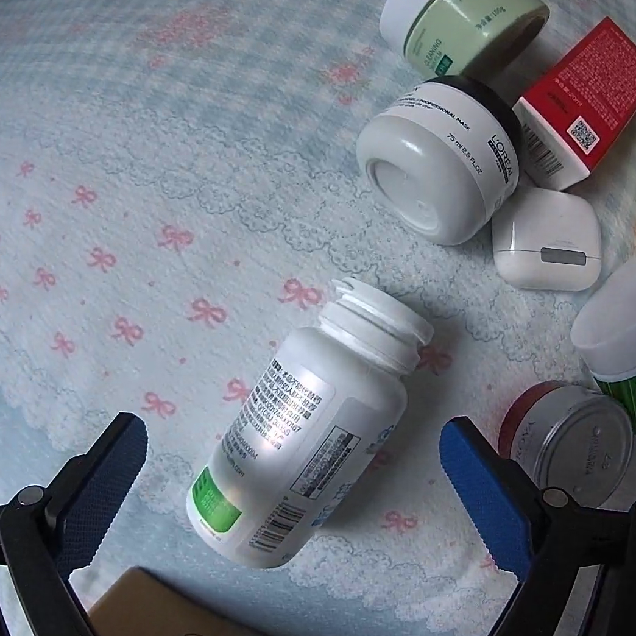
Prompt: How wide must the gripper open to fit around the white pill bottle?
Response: 5 cm

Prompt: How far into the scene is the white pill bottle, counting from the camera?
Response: 11 cm

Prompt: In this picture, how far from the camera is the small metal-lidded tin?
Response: 11 cm

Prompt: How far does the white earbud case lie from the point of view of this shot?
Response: 12 cm

